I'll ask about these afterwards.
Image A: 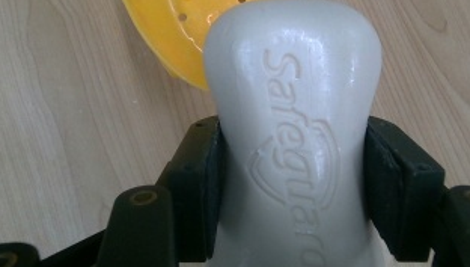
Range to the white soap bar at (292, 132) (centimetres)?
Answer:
Approximately 8.0 centimeters
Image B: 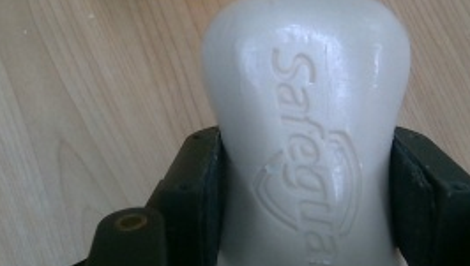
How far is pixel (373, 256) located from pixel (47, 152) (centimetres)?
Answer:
Approximately 14.8 centimeters
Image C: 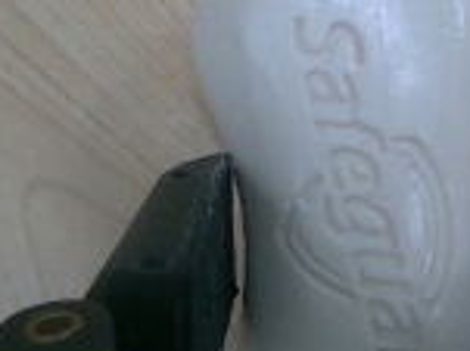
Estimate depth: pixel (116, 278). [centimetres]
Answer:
Approximately 7.1 centimeters
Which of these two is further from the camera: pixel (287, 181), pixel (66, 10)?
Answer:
Pixel (66, 10)
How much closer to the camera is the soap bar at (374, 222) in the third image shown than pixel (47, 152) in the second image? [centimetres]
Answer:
9.3 centimeters
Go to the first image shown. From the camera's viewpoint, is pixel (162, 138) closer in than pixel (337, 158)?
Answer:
No
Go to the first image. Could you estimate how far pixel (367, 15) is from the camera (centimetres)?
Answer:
Approximately 19.0 centimeters
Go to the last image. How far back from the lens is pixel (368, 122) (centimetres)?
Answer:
Approximately 8.3 centimeters
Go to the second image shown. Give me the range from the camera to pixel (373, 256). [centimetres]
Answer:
Approximately 8.0 centimeters
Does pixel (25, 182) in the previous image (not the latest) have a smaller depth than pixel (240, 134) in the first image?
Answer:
No
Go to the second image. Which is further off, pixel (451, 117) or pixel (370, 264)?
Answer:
Pixel (451, 117)
